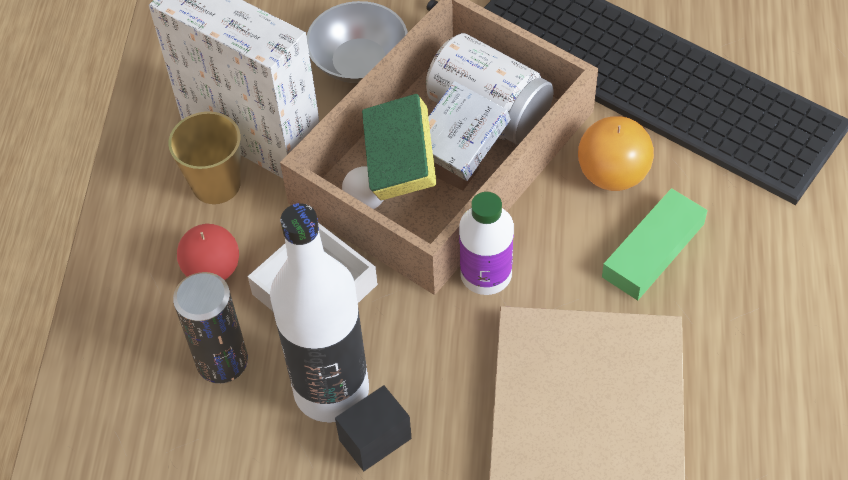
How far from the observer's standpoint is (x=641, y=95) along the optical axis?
1.568m

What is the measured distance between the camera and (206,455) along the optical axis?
1356 millimetres

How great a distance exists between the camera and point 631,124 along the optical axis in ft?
4.839

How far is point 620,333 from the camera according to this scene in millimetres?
1391

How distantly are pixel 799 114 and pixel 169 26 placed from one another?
2.270 feet

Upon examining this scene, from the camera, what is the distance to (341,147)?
5.032 ft

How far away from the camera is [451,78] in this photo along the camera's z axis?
1515 mm

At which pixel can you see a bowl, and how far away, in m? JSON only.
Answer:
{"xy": [353, 39], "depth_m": 1.642}

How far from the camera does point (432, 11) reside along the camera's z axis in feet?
5.140

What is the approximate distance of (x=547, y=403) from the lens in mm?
1351

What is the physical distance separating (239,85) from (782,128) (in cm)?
59.4

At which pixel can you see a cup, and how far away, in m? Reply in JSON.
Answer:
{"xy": [208, 148], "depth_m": 1.526}

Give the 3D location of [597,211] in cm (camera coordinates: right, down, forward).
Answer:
(18.7, -3.1, 150.0)

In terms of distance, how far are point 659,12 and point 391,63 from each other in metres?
0.348

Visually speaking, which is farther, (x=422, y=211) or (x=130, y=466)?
(x=422, y=211)

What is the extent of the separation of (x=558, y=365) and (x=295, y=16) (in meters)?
0.570

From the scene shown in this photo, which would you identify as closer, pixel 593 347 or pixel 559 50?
pixel 593 347

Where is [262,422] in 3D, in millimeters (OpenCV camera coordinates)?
(-160, 180, 1374)
